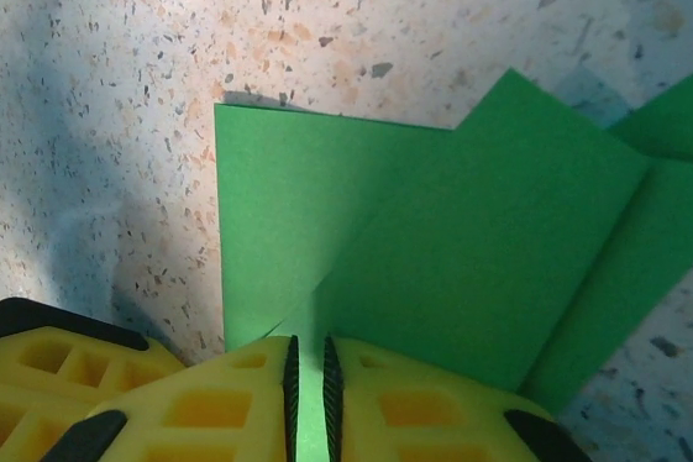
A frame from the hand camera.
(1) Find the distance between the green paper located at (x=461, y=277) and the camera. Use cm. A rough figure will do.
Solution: 7 centimeters.
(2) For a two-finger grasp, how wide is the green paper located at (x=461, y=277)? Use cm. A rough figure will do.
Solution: 3 centimeters.
